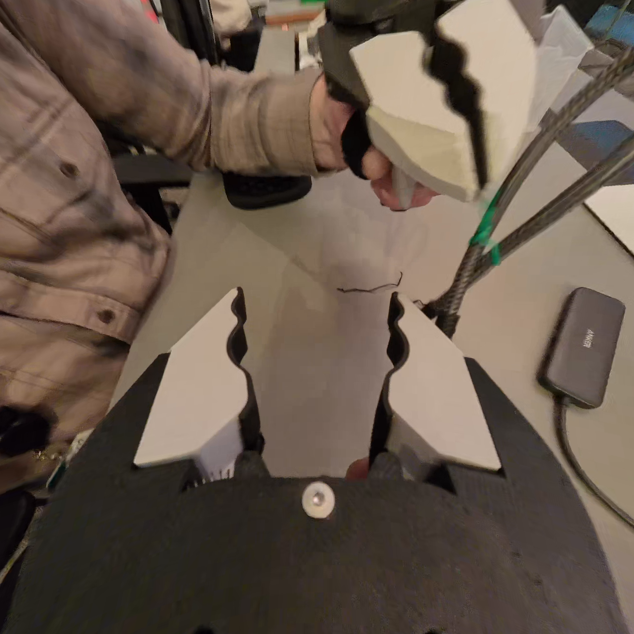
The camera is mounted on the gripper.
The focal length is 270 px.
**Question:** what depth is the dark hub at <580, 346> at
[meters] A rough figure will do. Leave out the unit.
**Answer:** 0.22

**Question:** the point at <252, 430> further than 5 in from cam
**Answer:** no

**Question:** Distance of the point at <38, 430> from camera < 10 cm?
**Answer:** no

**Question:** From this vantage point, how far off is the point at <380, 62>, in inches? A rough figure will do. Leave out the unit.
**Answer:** 4

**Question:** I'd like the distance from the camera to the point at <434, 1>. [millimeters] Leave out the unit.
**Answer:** 118

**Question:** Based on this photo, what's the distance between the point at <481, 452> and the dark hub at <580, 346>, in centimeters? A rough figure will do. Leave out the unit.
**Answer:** 25

